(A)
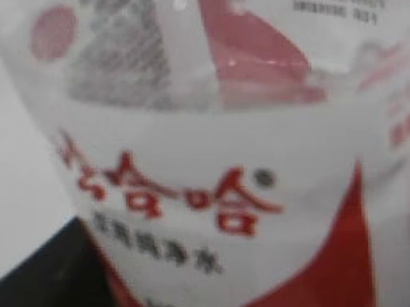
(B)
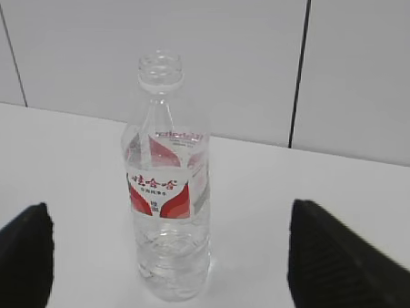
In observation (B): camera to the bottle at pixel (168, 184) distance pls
315mm
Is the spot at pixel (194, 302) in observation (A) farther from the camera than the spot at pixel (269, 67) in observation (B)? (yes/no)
No
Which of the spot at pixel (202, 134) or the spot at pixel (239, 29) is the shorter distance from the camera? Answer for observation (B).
The spot at pixel (202, 134)
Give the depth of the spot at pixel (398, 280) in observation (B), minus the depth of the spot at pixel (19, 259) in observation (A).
-204mm
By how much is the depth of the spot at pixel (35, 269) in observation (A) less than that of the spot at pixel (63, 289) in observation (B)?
325mm
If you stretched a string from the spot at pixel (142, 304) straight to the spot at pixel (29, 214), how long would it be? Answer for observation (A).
229mm
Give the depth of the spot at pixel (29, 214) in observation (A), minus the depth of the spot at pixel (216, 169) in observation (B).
-249mm
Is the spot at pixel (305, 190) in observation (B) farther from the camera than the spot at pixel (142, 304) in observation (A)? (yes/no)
Yes
